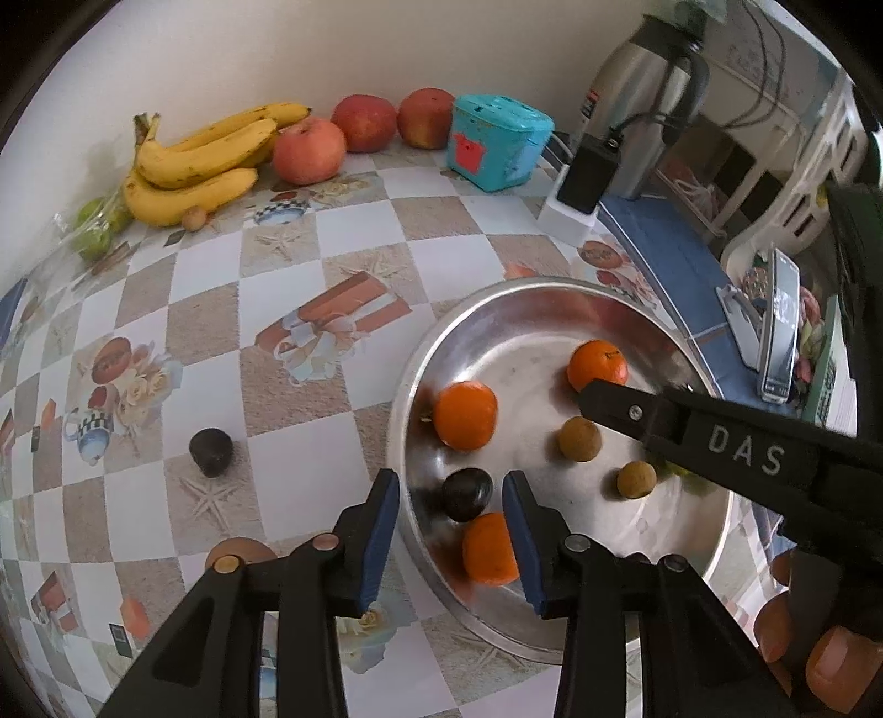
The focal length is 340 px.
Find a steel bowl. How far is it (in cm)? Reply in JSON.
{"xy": [513, 337], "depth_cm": 21.6}
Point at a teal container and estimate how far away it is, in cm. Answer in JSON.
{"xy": [498, 136], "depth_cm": 23.3}
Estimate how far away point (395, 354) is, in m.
0.21
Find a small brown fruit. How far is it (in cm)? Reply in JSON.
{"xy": [580, 439], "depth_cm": 18.0}
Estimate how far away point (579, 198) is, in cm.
24.7
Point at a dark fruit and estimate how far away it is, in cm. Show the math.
Pixel: (467, 492)
Edges: (441, 494), (491, 494)
Size in the image = 491 - 441 = 50 px
Real size ~ 2.5 cm
Distance = focal length * real size / size in the image = 340 * 2.5 / 50 = 17.0 cm
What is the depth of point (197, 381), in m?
0.18
